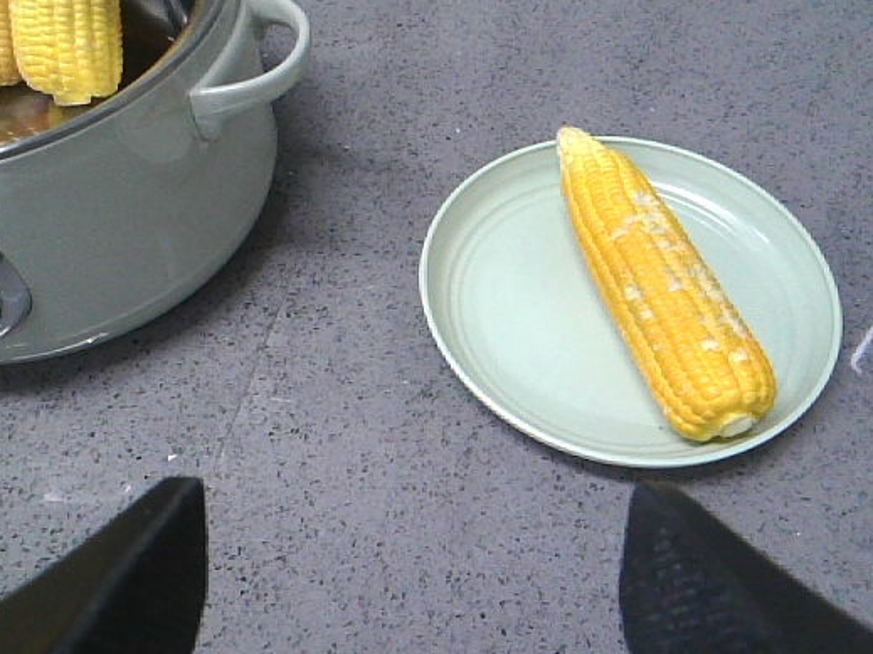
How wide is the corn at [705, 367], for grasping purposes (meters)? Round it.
0.05

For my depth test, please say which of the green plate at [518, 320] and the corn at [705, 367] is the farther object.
green plate

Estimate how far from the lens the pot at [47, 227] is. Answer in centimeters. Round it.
32

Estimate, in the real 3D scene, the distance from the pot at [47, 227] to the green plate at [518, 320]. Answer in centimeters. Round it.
21

